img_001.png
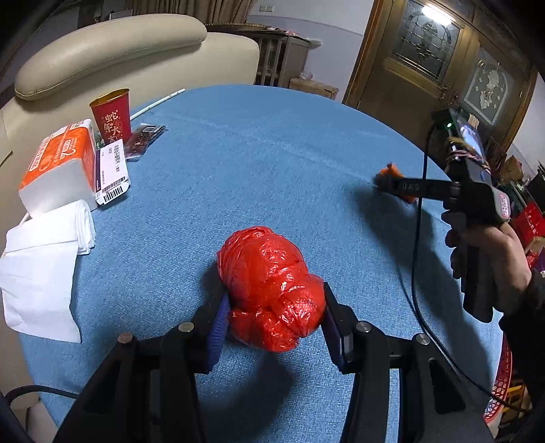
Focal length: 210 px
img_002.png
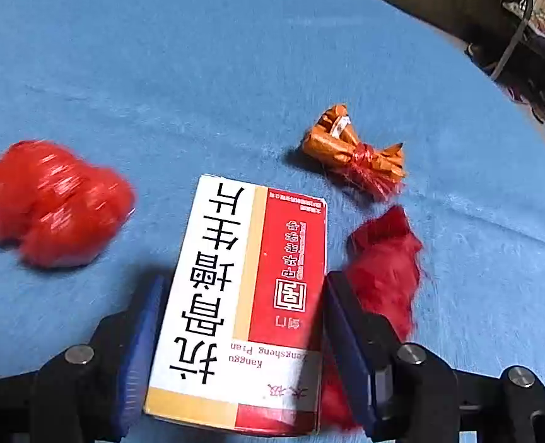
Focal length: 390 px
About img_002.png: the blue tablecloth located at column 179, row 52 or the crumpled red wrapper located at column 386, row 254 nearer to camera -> The crumpled red wrapper.
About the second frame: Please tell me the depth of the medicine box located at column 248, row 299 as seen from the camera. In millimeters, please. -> 111 millimetres.
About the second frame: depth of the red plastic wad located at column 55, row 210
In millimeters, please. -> 147 millimetres.
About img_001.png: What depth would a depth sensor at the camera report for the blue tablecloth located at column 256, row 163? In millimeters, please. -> 252 millimetres.
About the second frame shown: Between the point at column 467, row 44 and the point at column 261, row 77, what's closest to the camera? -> The point at column 261, row 77.
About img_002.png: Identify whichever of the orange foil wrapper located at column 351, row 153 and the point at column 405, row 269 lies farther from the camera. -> The orange foil wrapper located at column 351, row 153.
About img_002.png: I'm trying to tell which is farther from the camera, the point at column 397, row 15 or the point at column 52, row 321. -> The point at column 397, row 15.
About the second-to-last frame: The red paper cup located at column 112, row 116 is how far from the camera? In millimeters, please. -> 202 millimetres.
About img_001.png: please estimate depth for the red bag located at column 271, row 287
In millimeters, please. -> 91 millimetres.
